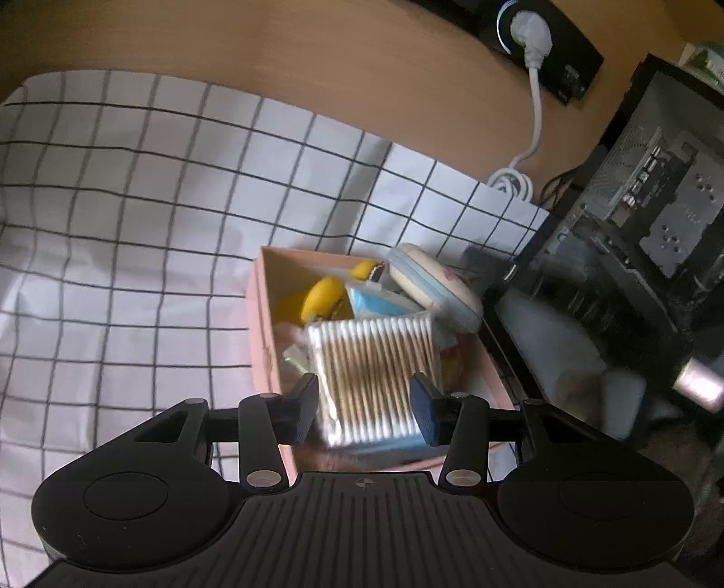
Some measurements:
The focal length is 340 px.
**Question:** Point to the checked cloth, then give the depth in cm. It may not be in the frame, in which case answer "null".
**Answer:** (135, 217), 23 cm

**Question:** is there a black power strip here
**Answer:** Yes.

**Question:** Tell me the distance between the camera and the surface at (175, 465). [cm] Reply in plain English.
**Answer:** Roughly 6 cm from the viewpoint.

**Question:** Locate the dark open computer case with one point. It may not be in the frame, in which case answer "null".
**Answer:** (634, 217)

